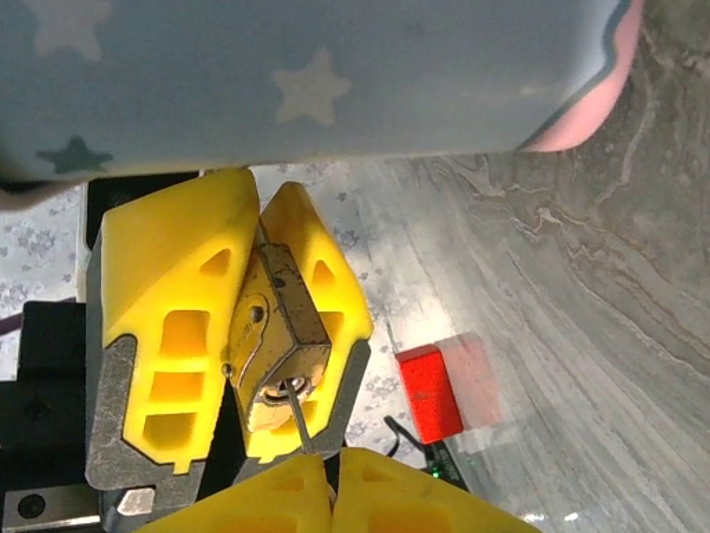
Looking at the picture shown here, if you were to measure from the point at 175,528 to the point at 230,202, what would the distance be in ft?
0.19

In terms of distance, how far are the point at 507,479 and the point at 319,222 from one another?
0.742 ft

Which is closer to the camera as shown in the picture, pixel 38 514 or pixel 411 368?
pixel 38 514

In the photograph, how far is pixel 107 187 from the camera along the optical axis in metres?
0.18

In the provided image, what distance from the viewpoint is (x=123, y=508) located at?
0.12 meters

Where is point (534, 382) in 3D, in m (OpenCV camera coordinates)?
(0.062, 0.040, 0.190)

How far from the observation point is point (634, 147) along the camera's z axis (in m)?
0.10

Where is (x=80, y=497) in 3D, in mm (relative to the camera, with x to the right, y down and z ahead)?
(-70, 59, 132)

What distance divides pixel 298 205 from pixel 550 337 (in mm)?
93

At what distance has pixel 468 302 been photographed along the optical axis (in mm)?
253

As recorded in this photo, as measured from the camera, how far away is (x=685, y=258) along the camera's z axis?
9.1 cm

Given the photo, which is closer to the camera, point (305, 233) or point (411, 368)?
point (305, 233)

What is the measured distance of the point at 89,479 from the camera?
0.11 m

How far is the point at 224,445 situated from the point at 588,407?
9.8cm

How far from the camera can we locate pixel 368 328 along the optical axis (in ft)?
0.41

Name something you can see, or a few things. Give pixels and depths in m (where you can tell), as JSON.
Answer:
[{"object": "key", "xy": [299, 424]}, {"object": "padlock", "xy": [273, 327], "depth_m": 0.098}]

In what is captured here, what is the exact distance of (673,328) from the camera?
101mm

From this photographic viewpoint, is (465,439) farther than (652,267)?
Yes
